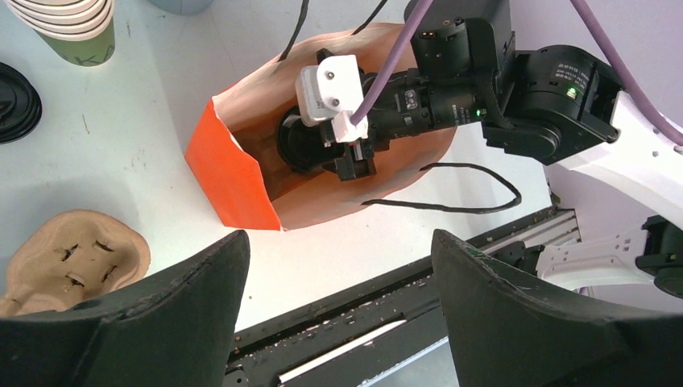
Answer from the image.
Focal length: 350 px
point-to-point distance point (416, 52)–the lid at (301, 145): 8 inches
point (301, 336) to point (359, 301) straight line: 4 inches
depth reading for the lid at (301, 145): 17 inches
